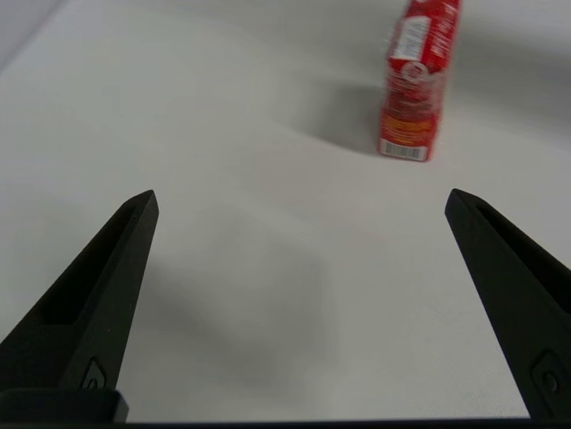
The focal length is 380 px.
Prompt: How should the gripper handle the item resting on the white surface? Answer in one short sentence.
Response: Grip it gently by its sides so it isn't crushed.

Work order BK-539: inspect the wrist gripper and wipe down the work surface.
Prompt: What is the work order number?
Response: BK-539

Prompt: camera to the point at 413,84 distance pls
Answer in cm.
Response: About 19.6 centimetres.

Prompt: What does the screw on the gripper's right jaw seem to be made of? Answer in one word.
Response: Metal

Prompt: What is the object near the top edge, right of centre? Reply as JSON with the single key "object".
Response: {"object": "red package with a barcode"}

